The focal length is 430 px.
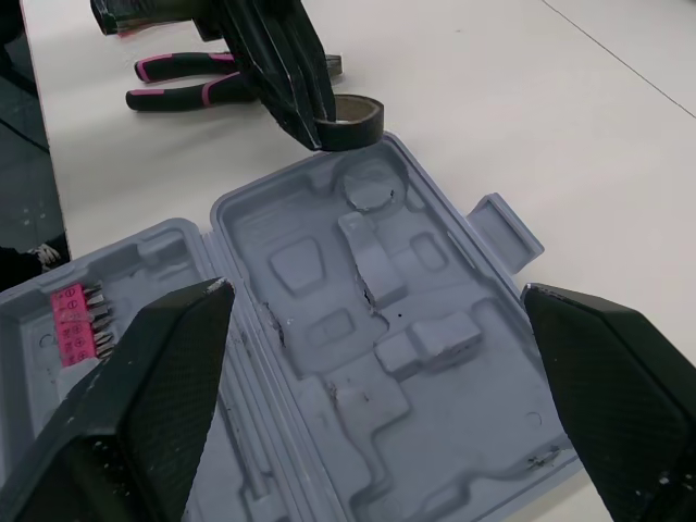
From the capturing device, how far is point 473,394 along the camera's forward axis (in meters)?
0.197

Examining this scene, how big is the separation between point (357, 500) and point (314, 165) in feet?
0.569

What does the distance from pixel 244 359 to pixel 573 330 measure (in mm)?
151

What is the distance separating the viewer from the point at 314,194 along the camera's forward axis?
0.833 feet

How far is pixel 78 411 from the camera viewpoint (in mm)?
56

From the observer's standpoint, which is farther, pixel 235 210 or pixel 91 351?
pixel 235 210

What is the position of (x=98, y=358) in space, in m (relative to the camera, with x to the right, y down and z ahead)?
(-0.124, 0.047, 0.211)

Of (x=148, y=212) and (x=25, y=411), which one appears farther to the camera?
(x=148, y=212)

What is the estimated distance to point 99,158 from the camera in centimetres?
29.7

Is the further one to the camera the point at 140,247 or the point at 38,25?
the point at 38,25

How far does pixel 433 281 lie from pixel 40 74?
0.355 meters

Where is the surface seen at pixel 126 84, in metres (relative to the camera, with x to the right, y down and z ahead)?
(-0.173, -0.141, 0.331)

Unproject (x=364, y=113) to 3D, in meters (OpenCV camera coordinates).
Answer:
(0.008, -0.067, 0.189)

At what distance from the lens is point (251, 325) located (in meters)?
0.205

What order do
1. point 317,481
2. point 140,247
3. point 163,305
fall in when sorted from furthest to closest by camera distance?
point 140,247 > point 317,481 > point 163,305

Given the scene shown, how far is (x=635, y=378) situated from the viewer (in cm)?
6.3

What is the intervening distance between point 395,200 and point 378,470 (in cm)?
13.9

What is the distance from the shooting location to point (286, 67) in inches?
6.79

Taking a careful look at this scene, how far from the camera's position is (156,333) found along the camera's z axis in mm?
67

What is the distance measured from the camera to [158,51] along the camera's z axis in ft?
1.132

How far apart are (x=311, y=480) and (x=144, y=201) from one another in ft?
0.662

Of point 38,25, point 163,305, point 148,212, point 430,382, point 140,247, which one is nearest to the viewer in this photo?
point 163,305

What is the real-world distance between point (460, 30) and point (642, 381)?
1.119ft
